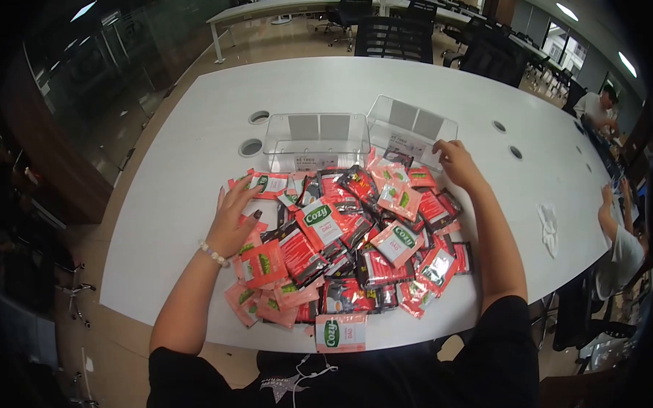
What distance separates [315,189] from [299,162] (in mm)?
70

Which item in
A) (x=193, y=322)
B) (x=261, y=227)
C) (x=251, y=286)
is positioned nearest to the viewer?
(x=193, y=322)

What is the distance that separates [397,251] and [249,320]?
265 mm

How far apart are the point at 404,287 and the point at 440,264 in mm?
79

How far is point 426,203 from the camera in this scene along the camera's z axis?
400 mm

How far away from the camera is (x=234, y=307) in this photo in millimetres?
323

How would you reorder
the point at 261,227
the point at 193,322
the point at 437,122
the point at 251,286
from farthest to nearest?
1. the point at 437,122
2. the point at 261,227
3. the point at 251,286
4. the point at 193,322

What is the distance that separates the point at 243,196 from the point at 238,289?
0.516 feet

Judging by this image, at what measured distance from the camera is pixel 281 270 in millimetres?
333

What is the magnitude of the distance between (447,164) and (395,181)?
0.111 metres

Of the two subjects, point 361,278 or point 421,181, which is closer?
point 361,278

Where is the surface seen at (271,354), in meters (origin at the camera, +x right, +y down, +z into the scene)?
(-0.142, 0.391, 0.473)

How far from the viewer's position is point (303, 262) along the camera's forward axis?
33.5 centimetres

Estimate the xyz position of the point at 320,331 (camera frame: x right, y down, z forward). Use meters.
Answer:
(-0.008, 0.194, 0.300)

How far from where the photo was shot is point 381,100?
497 millimetres

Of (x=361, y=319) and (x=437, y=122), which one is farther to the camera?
(x=437, y=122)

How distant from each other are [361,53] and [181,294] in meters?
1.199

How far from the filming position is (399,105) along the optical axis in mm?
493

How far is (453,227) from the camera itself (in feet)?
1.260

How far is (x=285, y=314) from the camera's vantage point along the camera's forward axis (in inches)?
12.20

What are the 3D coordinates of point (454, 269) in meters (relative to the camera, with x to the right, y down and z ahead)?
(0.230, 0.117, 0.339)

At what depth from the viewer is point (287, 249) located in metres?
0.347

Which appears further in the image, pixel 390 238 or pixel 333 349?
pixel 390 238
